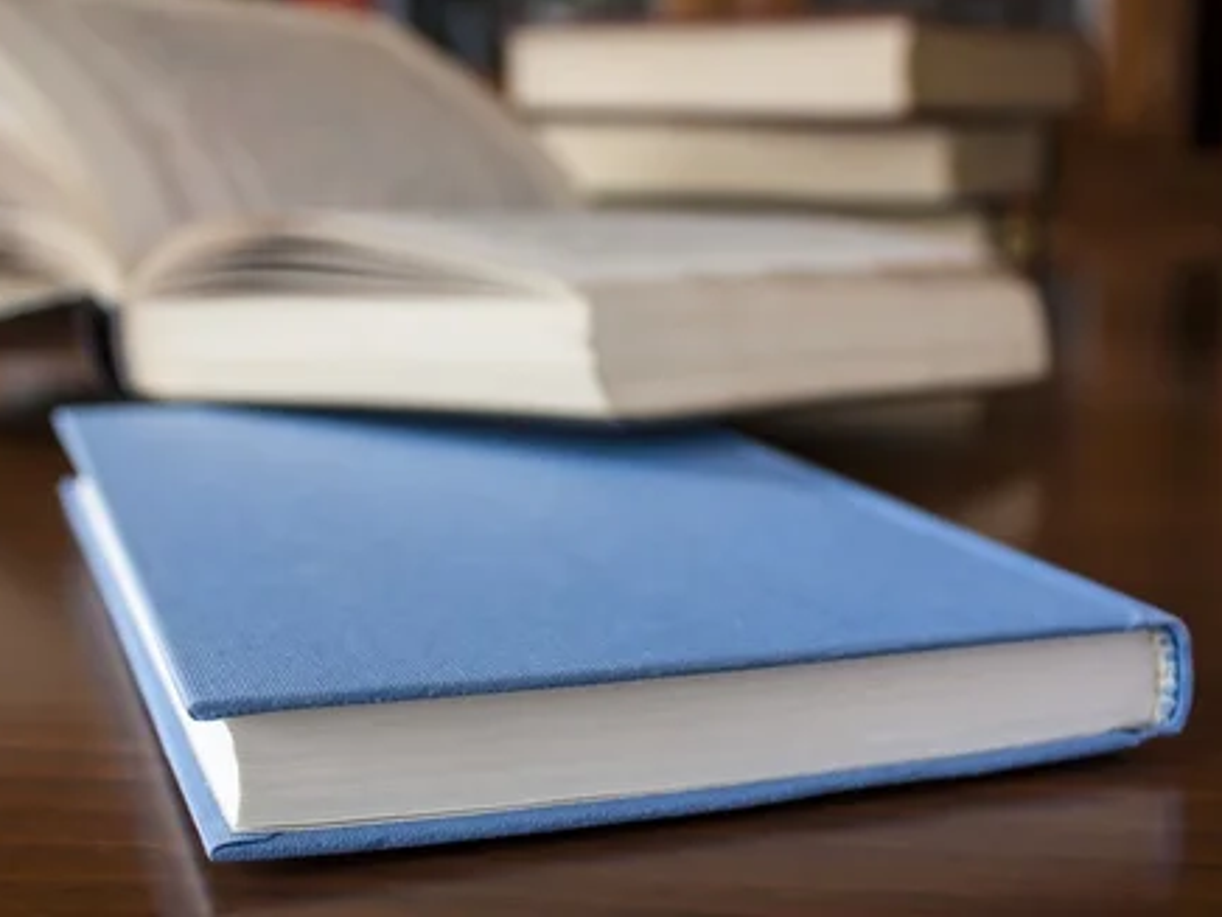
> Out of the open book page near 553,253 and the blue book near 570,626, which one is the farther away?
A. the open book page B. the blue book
A
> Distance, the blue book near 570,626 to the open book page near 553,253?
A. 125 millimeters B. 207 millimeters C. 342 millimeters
B
